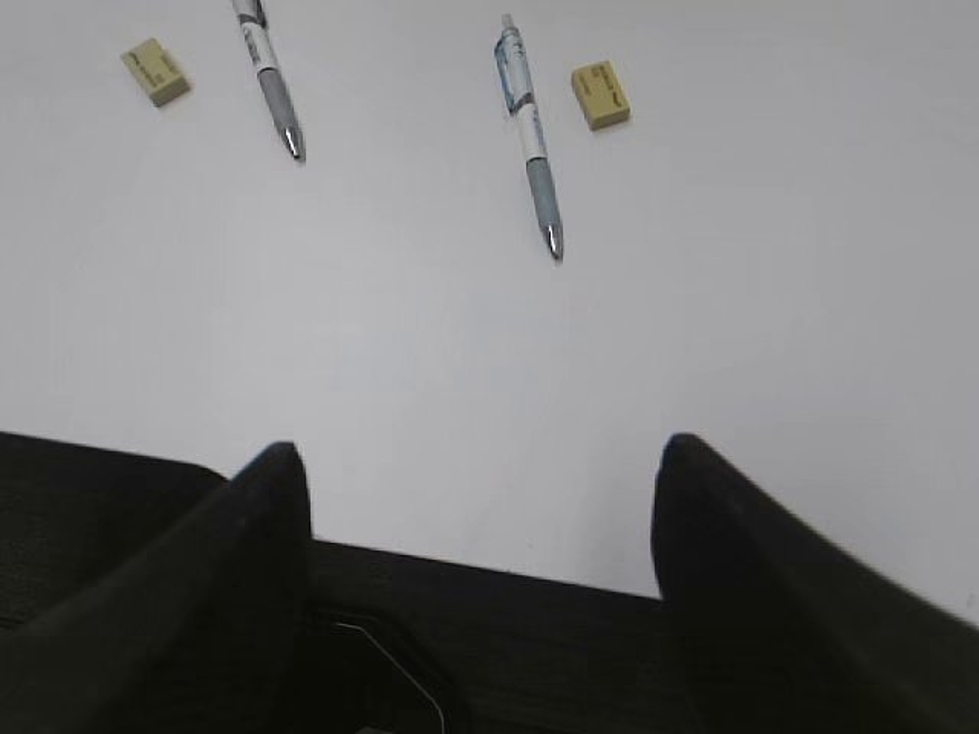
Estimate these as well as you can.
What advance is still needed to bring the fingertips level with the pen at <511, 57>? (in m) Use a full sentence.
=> Along where the gripper points, the separation between its tips and the pen at <511, 57> is 0.329 m.
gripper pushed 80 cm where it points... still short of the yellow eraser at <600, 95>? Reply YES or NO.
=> NO
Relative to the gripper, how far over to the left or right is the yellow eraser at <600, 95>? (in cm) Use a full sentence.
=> The left-right offset of the yellow eraser at <600, 95> with respect to the end effector is 6.6 cm right.
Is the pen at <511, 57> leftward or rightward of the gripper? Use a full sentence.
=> To bring the tool in line with the pen at <511, 57>, nudge it right.
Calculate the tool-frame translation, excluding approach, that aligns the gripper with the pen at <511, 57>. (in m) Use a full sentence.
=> To center the pen at <511, 57> on the tool axis, the gripper moves 0.021 m right and 0.044 m up.
